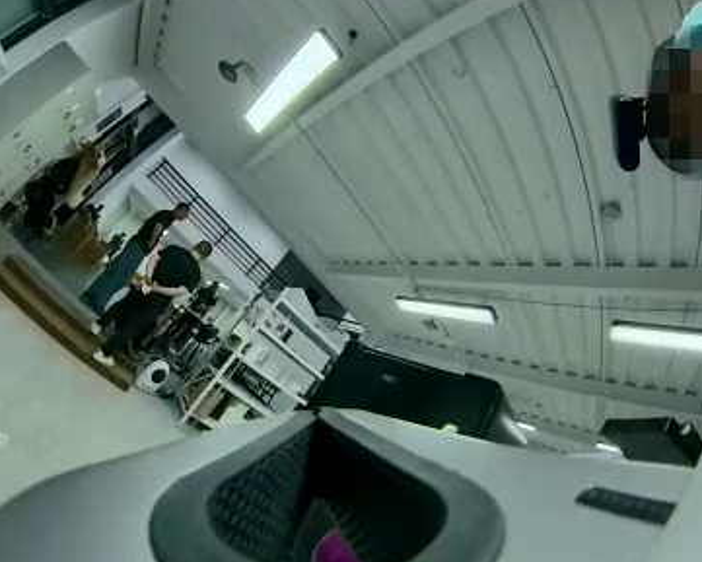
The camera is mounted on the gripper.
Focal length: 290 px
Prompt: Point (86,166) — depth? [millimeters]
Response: Roughly 2720 millimeters.

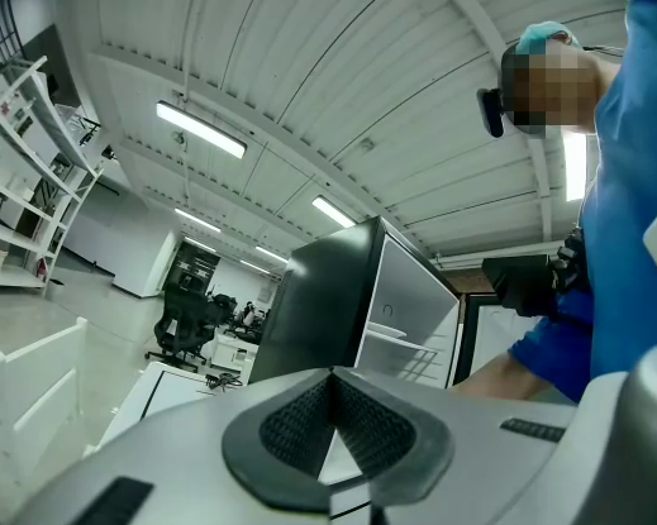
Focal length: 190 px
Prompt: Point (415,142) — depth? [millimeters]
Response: Roughly 1618 millimeters.

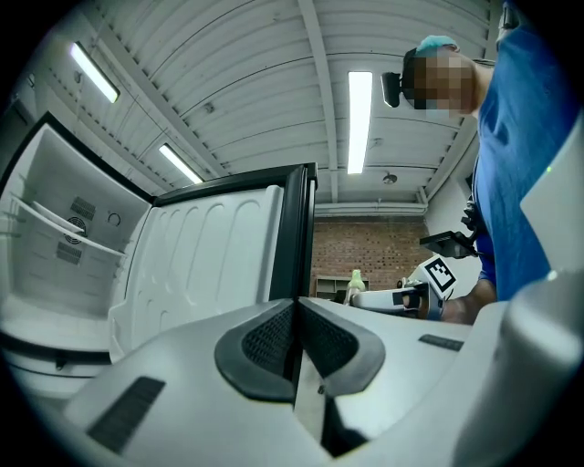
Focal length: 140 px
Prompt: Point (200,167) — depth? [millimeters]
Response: Roughly 2232 millimeters.

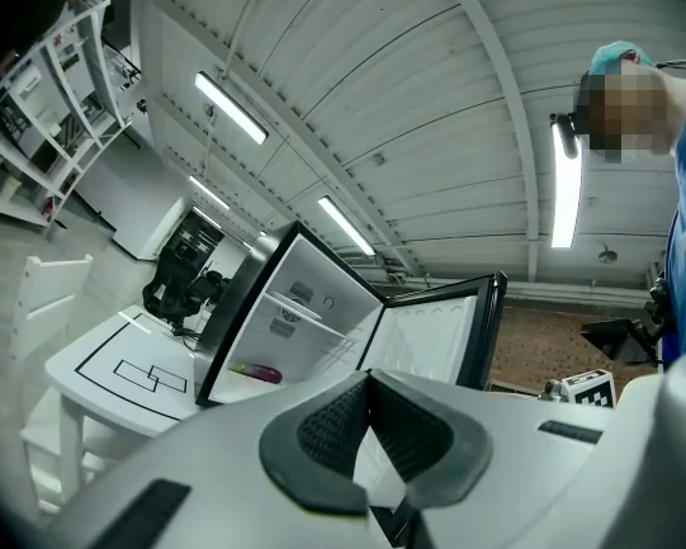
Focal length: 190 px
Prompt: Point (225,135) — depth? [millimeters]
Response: Roughly 2531 millimeters.

